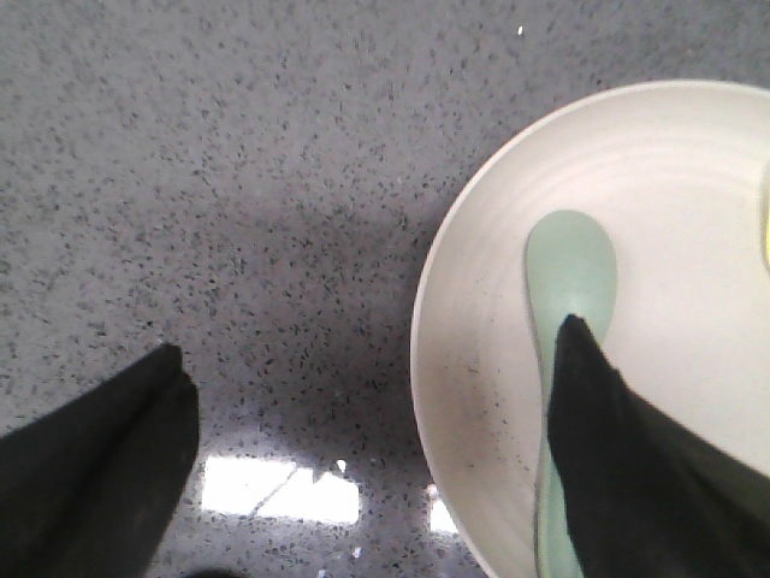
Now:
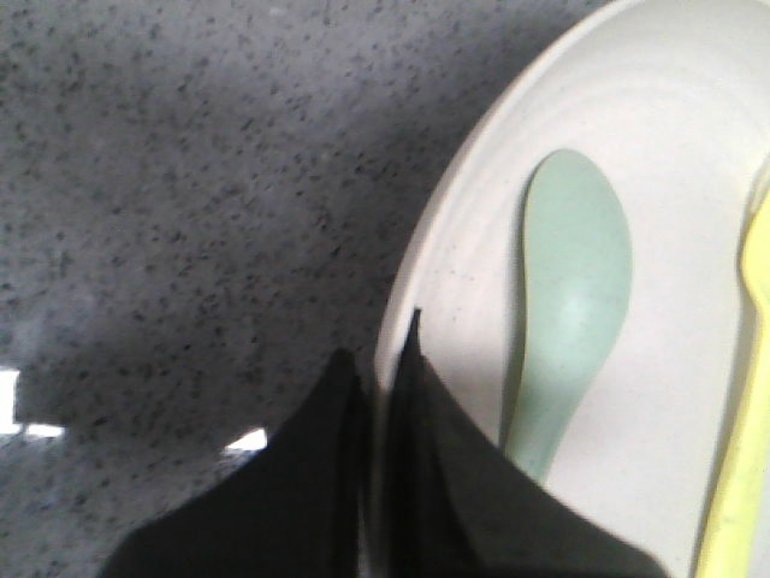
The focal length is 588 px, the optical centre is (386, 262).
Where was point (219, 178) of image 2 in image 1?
[332, 201]
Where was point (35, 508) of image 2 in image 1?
[231, 421]
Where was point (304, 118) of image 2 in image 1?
[386, 154]
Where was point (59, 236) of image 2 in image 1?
[239, 248]
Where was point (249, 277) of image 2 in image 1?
[356, 264]
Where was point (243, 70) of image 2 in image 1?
[343, 131]
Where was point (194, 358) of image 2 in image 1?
[323, 320]
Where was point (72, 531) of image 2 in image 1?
[253, 437]
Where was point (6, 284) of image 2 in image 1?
[212, 279]
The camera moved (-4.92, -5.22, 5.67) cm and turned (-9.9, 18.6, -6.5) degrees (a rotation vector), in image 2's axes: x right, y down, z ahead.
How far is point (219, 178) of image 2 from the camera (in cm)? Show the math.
In image 1: (332, 201)
Lens distortion: small
Without the rotation = (332, 201) rotated by (9.9, -18.6, 6.5) degrees = (135, 66)
Disparity in y = 66 - 178 = -112 px
Pixels from centre = 66 - 262 = -196 px
Depth = (focal length · move down - pixels from centre · move ahead) / disparity = (588 · (-5.22) - (-196) · 5.67) / (-112) = (-3069.36 - (-1111.32)) / (-112) = -1958.04 / (-112) = 17.5 cm
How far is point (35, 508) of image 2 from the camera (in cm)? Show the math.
In image 1: (231, 421)
Lens distortion: small
Without the rotation = (231, 421) rotated by (9.9, -18.6, 6.5) degrees = (-6, 299)
Disparity in y = 299 - 508 = -209 px
Pixels from centre = 299 - 262 = 37 px
Depth = (focal length · move down - pixels from centre · move ahead) / disparity = (588 · (-5.22) - 37 · 5.67) / (-209) = (-3069.36 - 209.79) / (-209) = -3279.15 / (-209) = 15.7 cm
